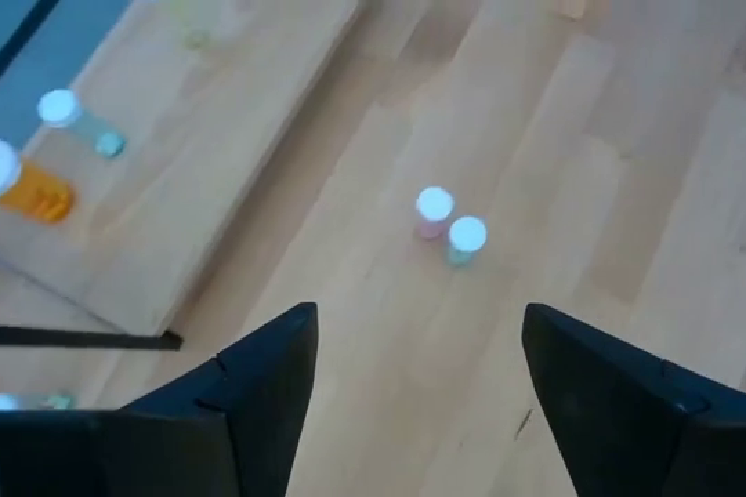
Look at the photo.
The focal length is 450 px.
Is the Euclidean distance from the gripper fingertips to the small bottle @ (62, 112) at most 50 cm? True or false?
True
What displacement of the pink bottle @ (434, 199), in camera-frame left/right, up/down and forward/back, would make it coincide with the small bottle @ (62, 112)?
Left: 26.9 cm, then up: 6.2 cm, then back: 1.3 cm
